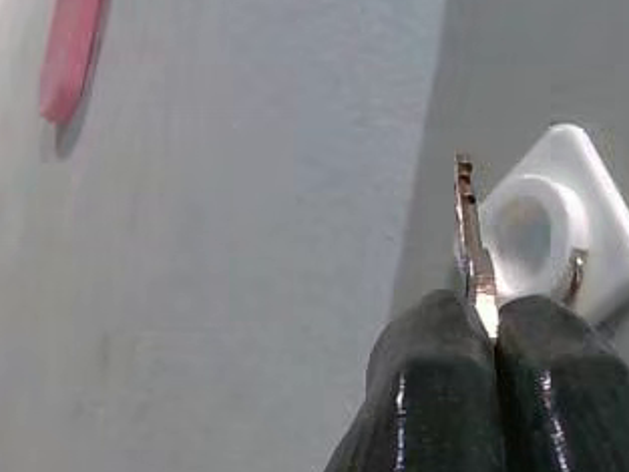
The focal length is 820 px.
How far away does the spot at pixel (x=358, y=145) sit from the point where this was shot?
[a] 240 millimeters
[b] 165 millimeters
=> a
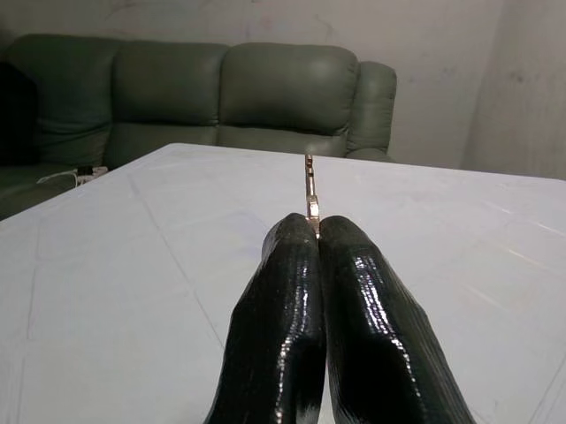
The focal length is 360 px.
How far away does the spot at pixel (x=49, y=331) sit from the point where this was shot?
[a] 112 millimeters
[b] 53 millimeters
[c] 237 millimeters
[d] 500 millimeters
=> c
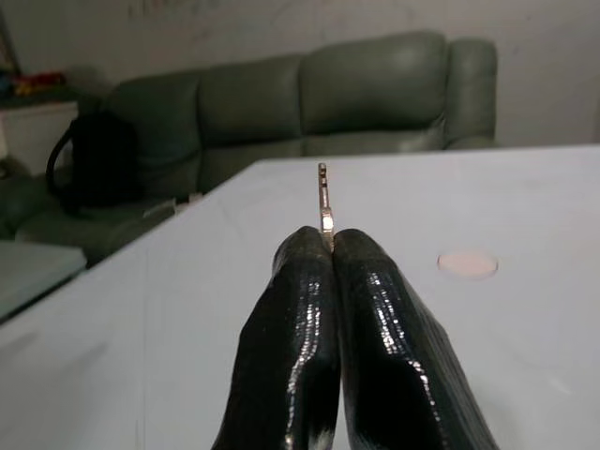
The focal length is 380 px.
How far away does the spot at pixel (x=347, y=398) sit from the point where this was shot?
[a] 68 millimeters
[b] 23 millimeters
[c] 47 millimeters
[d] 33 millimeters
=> a
